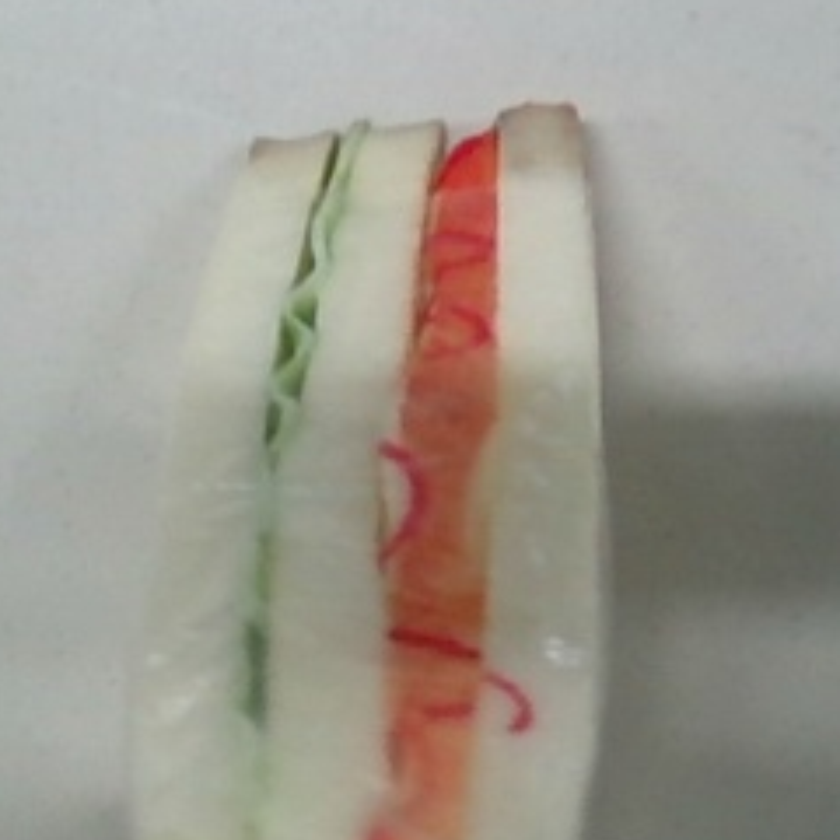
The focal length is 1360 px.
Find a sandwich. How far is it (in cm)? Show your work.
Location: (379, 666)
Endpoints: (141, 701), (600, 701)
Size in the image = 600 - 141 = 459 px
Real size ≈ 4.5 cm
Depth = focal length * real size / size in the image = 1360 * 4.5 / 459 = 13.3 cm
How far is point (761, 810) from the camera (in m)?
0.208
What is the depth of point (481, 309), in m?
0.152
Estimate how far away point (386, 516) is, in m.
0.138
